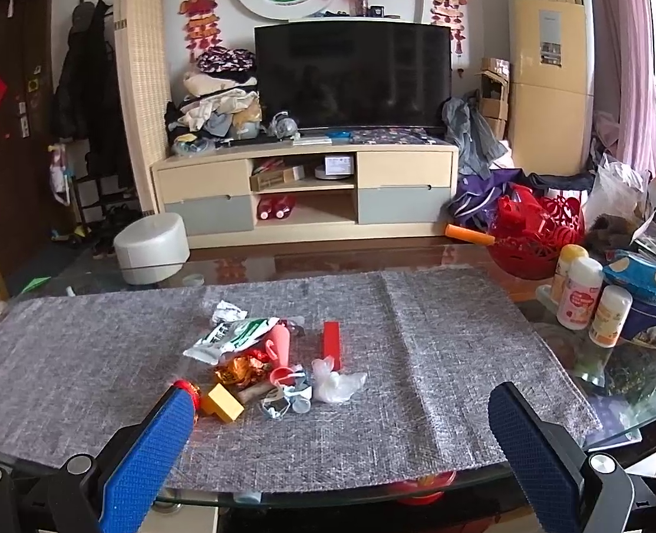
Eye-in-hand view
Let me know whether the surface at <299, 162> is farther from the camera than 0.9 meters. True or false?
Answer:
true
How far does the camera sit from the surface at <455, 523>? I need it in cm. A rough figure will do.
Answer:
It's about 38 centimeters away.
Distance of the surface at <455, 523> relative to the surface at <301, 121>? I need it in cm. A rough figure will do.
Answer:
That's roughly 192 centimeters.
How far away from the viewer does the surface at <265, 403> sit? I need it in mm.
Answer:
I'd say 368 millimeters.
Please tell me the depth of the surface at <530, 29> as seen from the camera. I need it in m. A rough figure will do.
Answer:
The depth is 1.41 meters.
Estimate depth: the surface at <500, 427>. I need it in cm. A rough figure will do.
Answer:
It's about 9 centimeters away.
